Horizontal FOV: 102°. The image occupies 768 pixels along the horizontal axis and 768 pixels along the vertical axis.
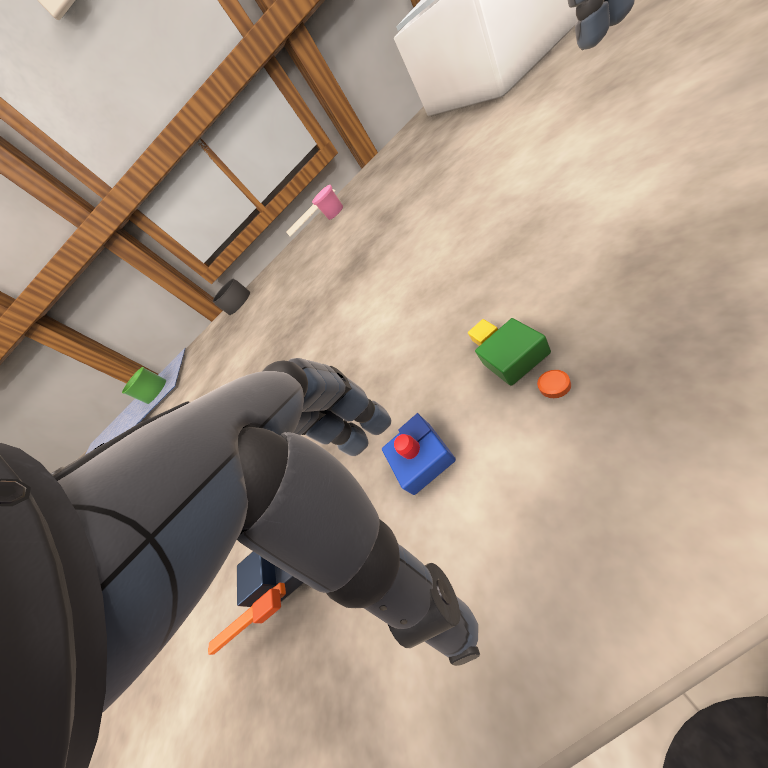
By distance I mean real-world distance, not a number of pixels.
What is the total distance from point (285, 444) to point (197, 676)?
0.481 metres

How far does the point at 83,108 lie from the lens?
129.4 cm

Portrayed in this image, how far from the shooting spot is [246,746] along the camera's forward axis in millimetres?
287

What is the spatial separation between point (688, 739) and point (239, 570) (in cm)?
97.8

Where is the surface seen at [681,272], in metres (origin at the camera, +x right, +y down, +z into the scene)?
(0.279, -0.104, 0.288)

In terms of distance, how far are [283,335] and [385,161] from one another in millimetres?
770

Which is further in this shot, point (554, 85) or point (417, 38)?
point (417, 38)

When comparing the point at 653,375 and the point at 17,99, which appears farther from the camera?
the point at 17,99

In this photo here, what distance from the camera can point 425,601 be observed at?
8.7 cm

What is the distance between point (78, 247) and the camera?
1.466 m

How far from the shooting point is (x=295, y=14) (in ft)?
4.348

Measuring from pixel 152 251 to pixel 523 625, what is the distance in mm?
2207

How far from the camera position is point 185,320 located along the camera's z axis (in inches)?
76.34

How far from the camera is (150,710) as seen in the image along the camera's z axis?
377 mm

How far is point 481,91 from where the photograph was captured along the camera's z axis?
80.3 cm

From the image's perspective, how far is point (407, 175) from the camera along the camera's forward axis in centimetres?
86.8

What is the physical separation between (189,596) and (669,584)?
26.8 cm

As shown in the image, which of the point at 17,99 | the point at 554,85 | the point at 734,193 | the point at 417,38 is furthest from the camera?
the point at 17,99

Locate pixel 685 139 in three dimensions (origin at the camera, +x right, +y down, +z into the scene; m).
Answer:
(0.361, -0.293, 0.368)

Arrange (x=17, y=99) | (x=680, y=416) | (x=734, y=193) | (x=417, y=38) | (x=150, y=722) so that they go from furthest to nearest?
(x=17, y=99), (x=417, y=38), (x=150, y=722), (x=734, y=193), (x=680, y=416)

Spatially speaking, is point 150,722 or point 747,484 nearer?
point 747,484

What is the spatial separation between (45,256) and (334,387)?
228.9 cm

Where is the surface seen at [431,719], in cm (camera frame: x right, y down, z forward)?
(3.4, 24.2, 22.2)
